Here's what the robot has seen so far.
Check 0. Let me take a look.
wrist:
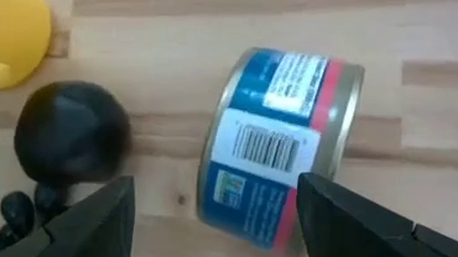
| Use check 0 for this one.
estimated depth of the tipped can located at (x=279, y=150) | 13.6 centimeters |
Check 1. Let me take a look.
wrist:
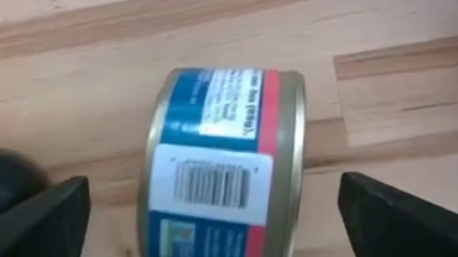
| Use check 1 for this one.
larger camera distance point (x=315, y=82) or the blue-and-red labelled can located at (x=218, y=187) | point (x=315, y=82) |
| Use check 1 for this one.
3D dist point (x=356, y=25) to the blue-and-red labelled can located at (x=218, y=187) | 12.6 centimeters |
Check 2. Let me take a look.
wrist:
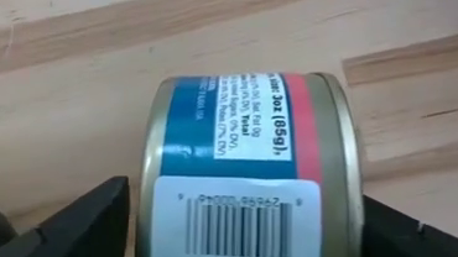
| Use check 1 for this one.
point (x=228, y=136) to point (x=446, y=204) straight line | 13.6 centimeters |
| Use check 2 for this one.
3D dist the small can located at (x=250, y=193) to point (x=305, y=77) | 3.6 centimeters |
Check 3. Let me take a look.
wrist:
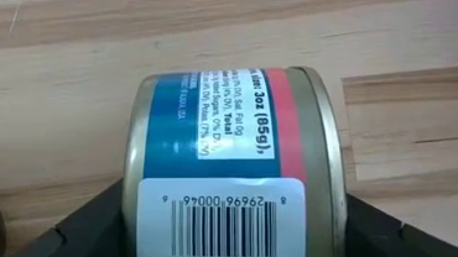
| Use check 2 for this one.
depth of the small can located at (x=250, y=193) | 8.1 centimeters |
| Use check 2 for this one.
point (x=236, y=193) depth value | 8.1 centimeters |
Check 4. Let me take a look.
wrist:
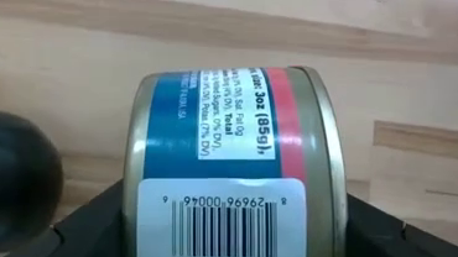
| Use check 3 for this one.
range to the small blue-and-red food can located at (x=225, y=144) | 8.5 centimeters |
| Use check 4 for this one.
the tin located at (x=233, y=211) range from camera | 8.0 centimeters |
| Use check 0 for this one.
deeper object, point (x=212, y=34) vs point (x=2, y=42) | point (x=212, y=34) |
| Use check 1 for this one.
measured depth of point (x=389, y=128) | 19.9 centimeters |
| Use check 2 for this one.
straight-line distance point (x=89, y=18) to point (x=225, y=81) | 9.2 centimeters |
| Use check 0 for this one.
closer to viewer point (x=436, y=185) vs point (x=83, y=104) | point (x=83, y=104) |
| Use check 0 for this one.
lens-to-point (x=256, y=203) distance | 14.2 centimeters |
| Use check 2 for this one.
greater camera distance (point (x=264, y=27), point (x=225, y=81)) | point (x=264, y=27) |
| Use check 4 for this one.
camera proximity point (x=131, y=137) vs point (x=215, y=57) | point (x=131, y=137) |
